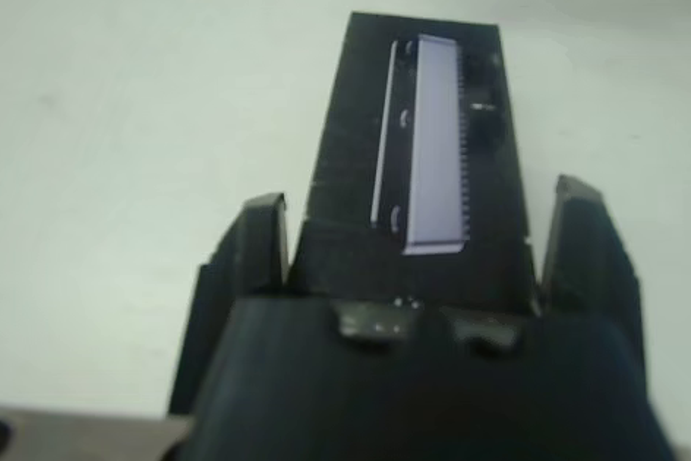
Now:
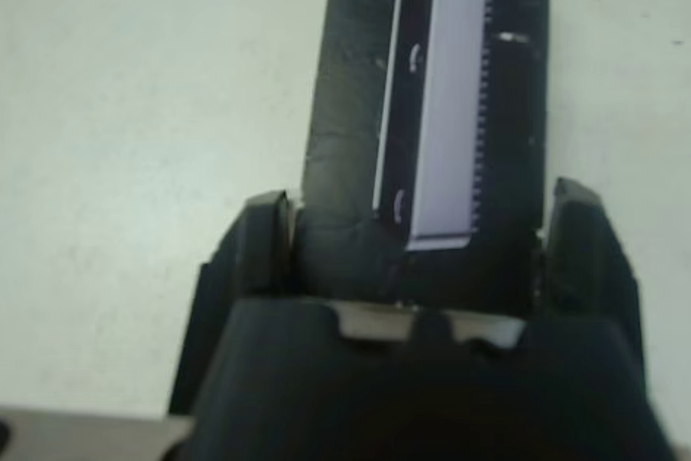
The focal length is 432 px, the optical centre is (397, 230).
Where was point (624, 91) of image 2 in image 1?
[528, 157]
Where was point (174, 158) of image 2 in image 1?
[242, 193]
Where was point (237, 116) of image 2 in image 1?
[281, 169]
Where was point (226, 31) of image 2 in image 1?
[276, 120]
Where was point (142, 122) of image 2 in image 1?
[223, 171]
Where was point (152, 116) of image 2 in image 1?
[230, 168]
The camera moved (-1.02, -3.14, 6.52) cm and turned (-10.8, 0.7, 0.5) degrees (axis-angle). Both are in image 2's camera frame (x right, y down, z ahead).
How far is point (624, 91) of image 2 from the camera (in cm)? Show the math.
Match in image 1: (528, 157)
Lens distortion: small
Corrected for the turn = (528, 157) rotated by (10.8, -0.7, -0.5) degrees = (528, 69)
Shift in x = 528 - 624 = -96 px
Pixels from centre = 528 - 397 = 131 px
Depth = (focal length × move right - pixels from centre × move ahead) / shift = (432 × (-1.02) - 131 × 6.52) / (-96) = (-440.64 - 854.12) / (-96) = -1294.76 / (-96) = 13.5 cm
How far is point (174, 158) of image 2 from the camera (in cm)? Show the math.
Match in image 1: (242, 193)
Lens distortion: small
Corrected for the turn = (242, 193) rotated by (10.8, -0.7, -0.5) degrees = (230, 110)
Shift in x = 230 - 174 = 56 px
Pixels from centre = 230 - 397 = -167 px
Depth = (focal length × move right - pixels from centre × move ahead) / shift = (432 × (-1.02) - (-167) × 6.52) / 56 = (-440.64 - (-1088.84)) / 56 = 648.2 / 56 = 11.6 cm
